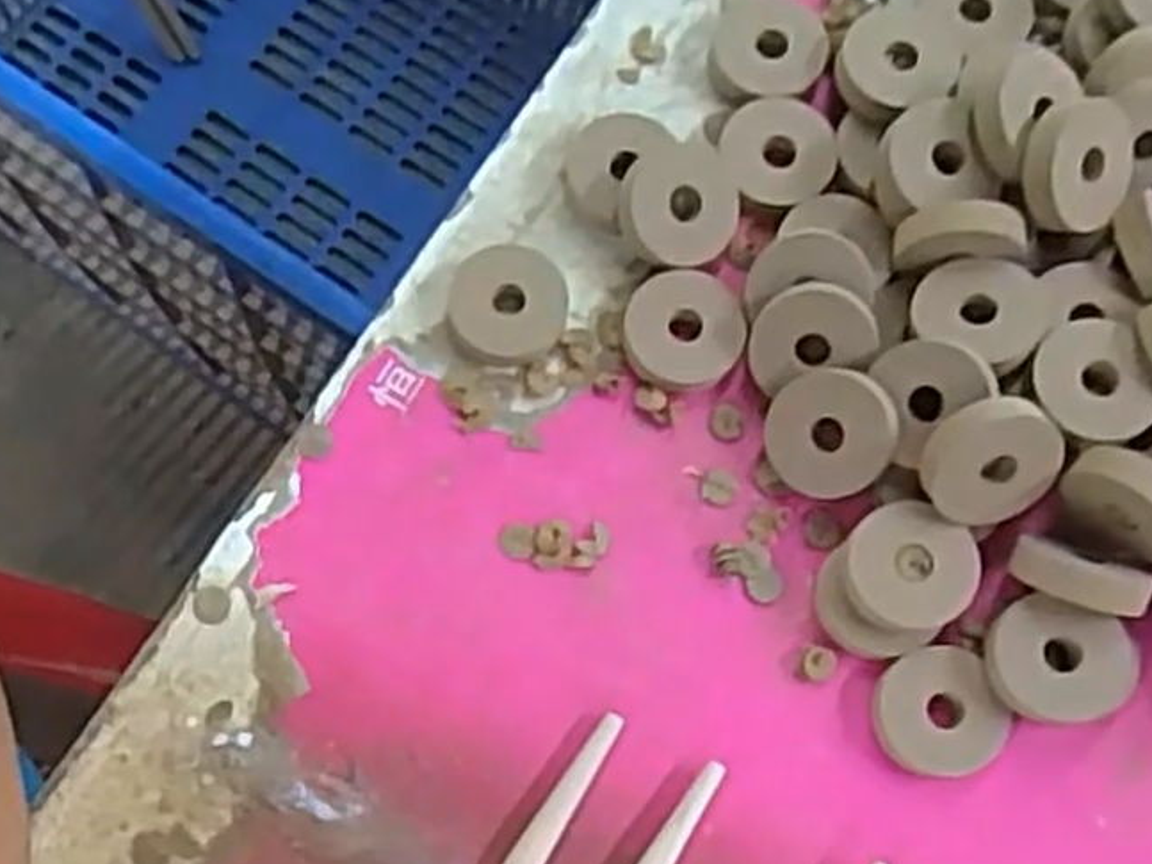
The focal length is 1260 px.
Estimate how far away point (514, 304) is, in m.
0.37
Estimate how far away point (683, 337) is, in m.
0.36
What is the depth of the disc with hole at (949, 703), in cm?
34.6
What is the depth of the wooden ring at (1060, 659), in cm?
34.0
